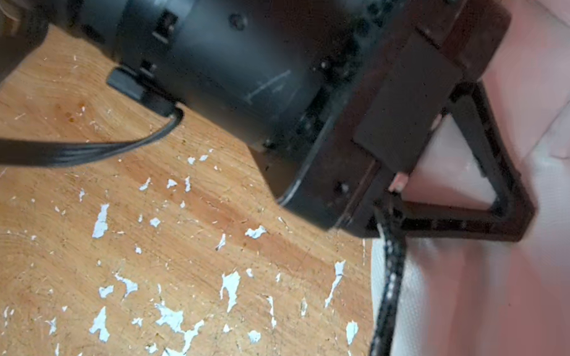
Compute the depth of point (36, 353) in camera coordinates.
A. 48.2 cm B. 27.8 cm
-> B
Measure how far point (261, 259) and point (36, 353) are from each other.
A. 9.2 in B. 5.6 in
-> B
